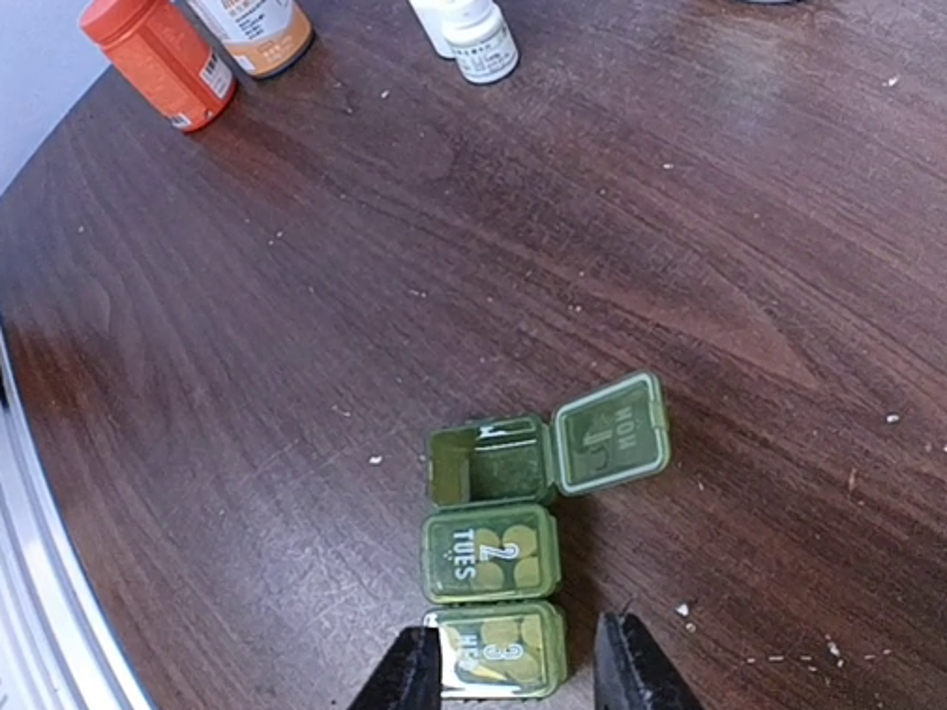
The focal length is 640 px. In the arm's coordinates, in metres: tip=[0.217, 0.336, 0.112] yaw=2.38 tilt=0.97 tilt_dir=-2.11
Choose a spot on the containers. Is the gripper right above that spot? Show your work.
Containers: pixel (507, 546)
Spot straight below the gripper: (618, 638)
Gap right in the picture ≈ -0.027 m
Gap up in the picture ≈ 0.028 m
Picture right, in the arm's axes = (cos(yaw), sin(yaw)) = (cos(2.38), sin(2.38)) = (-0.724, 0.690)
Picture up, in the arm's axes = (-sin(yaw), cos(yaw)) = (-0.690, -0.724)
Move = gap right × picture right + gap up × picture up = -0.027 × (-0.724, 0.690) + 0.028 × (-0.690, -0.724) = (0.000, -0.039) m
Goal = tip + move = (0.217, 0.336) + (0.000, -0.039) = (0.217, 0.297) m
Distance to move = √(0.000² + (-0.039)²) = 0.039 m
Lined up (within 0.02 m)? 0.039 ≥ 0.02, so no
